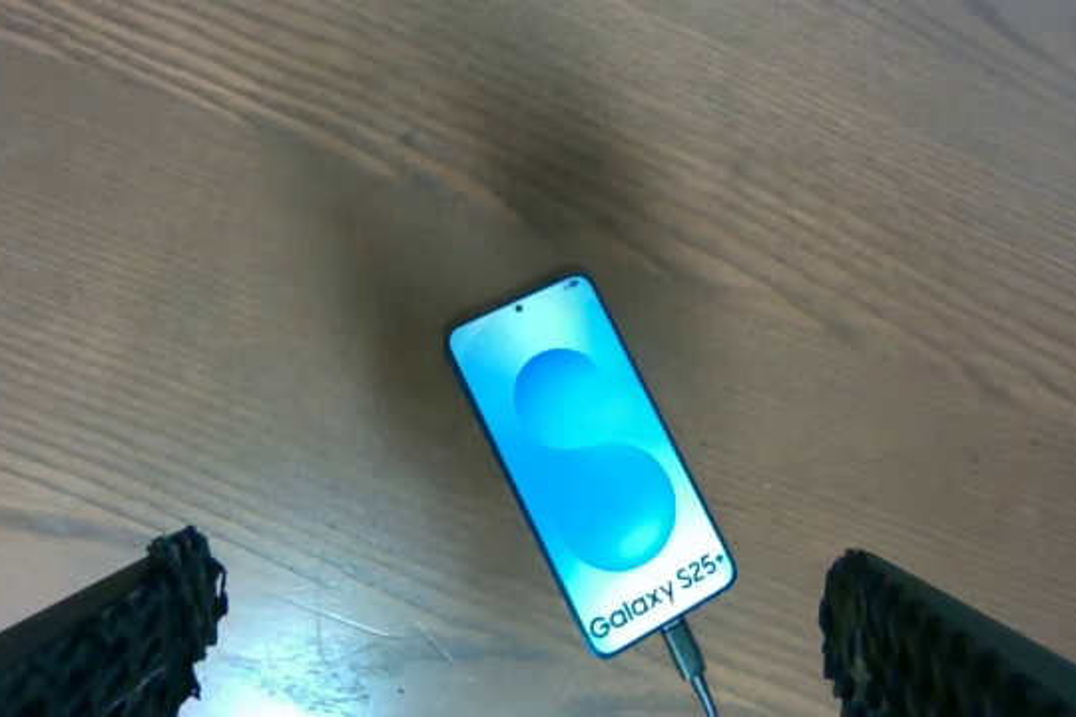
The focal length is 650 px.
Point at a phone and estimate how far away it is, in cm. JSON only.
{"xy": [632, 546], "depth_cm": 28.1}
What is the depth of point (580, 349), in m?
0.29
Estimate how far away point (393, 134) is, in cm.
30.8
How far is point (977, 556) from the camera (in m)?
0.32
